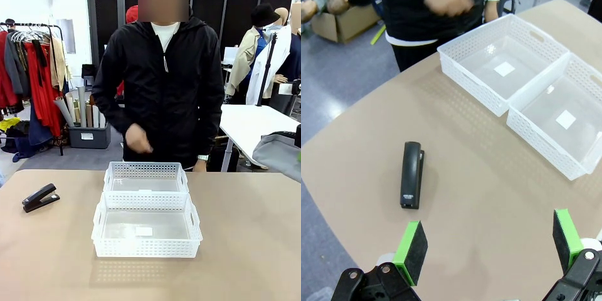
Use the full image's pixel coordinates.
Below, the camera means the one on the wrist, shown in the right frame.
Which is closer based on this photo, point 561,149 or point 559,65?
point 561,149

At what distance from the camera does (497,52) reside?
2.029 ft

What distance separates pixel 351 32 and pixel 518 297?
7.641ft

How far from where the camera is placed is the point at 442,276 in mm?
372

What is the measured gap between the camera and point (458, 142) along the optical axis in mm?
489

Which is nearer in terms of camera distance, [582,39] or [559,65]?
[559,65]

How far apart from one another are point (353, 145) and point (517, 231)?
0.377m

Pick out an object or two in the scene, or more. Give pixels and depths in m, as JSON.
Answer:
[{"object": "stapler", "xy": [412, 175], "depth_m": 0.404}, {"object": "baskets", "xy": [505, 60], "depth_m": 0.605}]

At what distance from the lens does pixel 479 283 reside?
367mm

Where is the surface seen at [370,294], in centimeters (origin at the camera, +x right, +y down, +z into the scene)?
(-3.8, 6.4, 8.7)

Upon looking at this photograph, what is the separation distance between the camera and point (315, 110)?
5.371ft

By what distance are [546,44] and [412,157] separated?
48.5 centimetres

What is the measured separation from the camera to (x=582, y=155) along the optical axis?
48.4 centimetres

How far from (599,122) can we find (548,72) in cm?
19.6

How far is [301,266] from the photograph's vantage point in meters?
1.135

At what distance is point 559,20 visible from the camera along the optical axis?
74.1 centimetres

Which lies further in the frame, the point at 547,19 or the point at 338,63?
the point at 338,63

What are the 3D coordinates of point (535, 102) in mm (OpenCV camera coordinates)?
(205, -120, 543)
